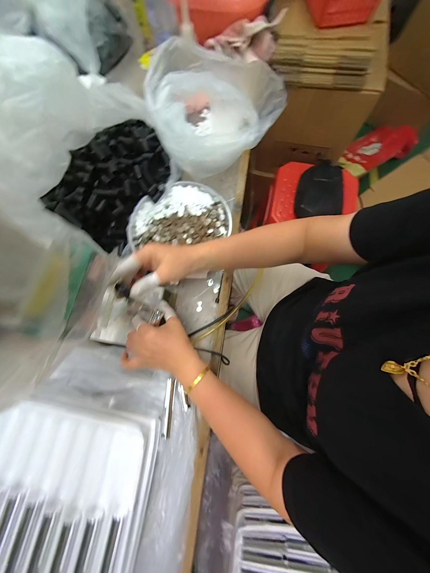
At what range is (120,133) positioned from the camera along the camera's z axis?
1.552 ft

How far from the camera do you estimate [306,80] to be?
1.814ft

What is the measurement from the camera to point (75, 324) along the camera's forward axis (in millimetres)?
190

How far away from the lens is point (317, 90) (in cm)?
56.8

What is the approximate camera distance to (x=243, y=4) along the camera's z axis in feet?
1.573

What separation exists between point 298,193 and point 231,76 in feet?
1.231

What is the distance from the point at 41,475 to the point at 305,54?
3.491 ft

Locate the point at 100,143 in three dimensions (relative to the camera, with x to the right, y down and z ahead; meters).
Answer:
(-0.262, -0.328, 0.454)

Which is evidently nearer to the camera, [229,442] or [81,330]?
[81,330]

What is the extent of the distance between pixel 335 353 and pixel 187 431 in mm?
287

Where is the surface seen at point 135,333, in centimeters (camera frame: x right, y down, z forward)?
(-13.1, 7.8, 32.9)

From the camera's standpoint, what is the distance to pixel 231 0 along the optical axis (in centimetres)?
47.1

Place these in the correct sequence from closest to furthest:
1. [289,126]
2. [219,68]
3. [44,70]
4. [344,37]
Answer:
[44,70], [219,68], [344,37], [289,126]

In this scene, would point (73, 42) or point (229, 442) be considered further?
point (73, 42)

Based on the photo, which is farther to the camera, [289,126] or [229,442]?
[289,126]

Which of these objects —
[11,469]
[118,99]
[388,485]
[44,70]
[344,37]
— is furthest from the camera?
[344,37]

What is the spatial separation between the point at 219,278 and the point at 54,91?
392mm

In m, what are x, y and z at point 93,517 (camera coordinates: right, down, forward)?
(-0.170, 0.325, 0.279)

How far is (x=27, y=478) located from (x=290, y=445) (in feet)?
1.330

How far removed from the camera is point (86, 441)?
37.3cm

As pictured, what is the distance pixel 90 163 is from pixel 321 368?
1.953ft

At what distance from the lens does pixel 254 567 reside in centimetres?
41.0

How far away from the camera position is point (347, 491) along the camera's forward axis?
0.187 metres
